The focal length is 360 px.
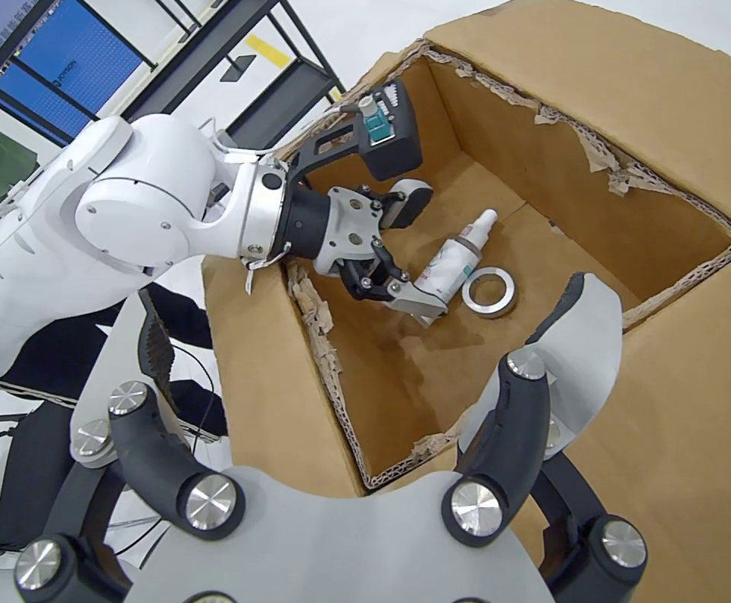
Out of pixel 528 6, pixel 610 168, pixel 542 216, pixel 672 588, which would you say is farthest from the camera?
pixel 542 216

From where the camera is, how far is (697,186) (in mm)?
167

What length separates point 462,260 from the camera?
1.180 feet

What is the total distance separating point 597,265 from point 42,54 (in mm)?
3667

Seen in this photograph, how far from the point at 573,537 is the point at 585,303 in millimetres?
50

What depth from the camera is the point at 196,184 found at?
243 millimetres

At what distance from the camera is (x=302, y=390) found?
24.7 cm

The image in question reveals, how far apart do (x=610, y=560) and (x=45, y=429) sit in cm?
147.3

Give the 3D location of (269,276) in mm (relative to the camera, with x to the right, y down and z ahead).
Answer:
(-85, -20, 306)

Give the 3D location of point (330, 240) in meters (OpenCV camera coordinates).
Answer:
(-0.031, -0.047, 0.279)

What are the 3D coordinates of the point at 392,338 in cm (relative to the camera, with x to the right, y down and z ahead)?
(2.4, 4.0, 40.0)

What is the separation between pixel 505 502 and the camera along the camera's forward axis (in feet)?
0.217

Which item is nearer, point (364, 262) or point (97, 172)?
point (97, 172)

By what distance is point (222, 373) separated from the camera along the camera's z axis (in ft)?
0.971

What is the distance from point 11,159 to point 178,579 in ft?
5.913

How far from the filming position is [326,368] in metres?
0.252

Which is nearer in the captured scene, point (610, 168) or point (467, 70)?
point (610, 168)

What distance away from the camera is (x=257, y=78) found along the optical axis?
229.3cm

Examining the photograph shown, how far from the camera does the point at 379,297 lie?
28.9 centimetres

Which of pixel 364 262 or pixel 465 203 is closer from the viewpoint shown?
pixel 364 262

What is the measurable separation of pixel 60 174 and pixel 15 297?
0.110m

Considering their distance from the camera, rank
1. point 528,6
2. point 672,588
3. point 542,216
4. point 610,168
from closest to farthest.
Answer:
point 672,588 → point 610,168 → point 528,6 → point 542,216
